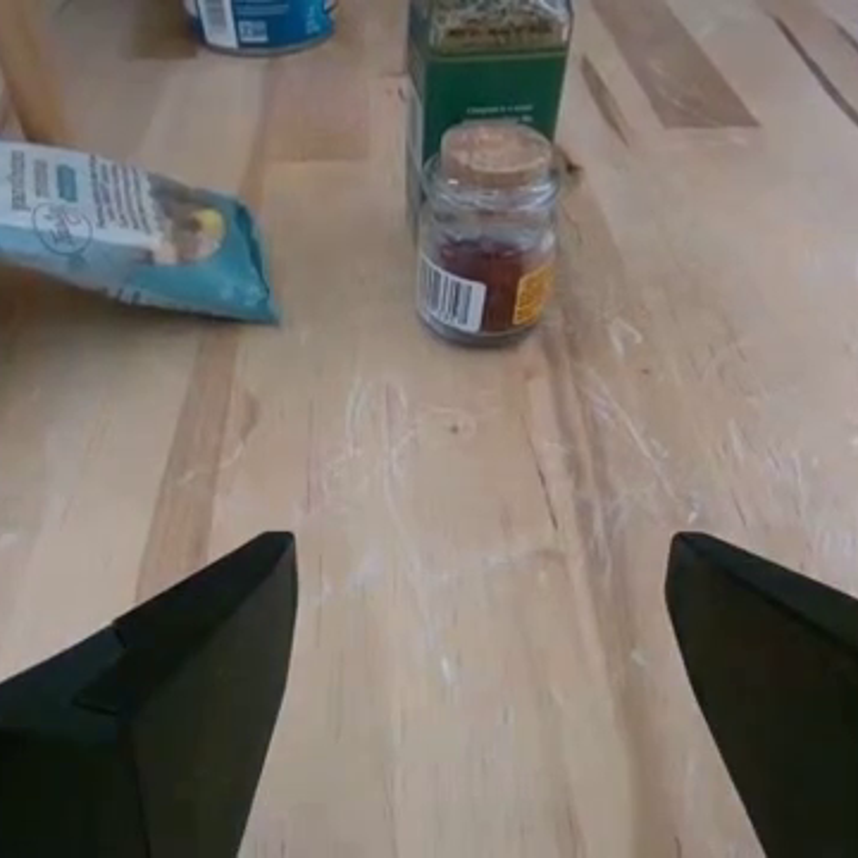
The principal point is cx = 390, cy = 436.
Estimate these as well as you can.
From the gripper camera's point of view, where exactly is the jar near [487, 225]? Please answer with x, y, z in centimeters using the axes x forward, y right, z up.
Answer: (21.3, 2.7, 5.8)
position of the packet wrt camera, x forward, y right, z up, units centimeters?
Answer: (21.5, -9.5, 6.3)
